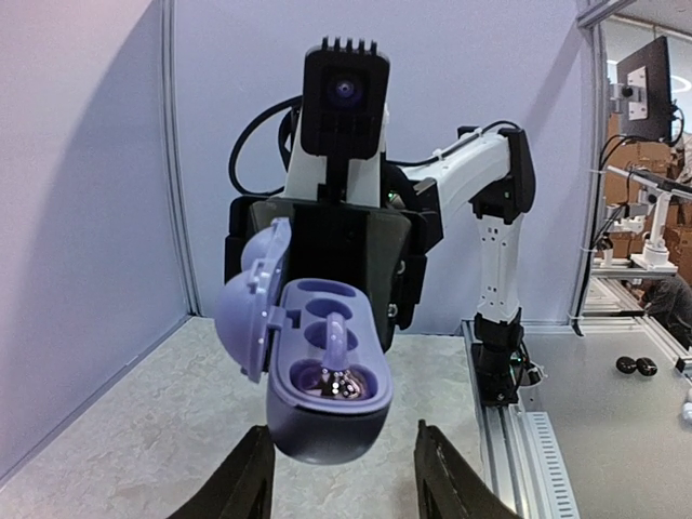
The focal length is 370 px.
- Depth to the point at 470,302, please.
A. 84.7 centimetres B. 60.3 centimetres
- A.
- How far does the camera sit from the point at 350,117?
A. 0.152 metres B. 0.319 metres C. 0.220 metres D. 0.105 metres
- A.
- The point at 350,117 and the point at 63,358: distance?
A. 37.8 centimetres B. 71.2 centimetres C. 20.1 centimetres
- B.
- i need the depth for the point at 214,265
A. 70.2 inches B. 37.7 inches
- B.
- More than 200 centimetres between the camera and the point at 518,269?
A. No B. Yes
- A.
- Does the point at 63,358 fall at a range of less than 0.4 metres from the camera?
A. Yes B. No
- B.
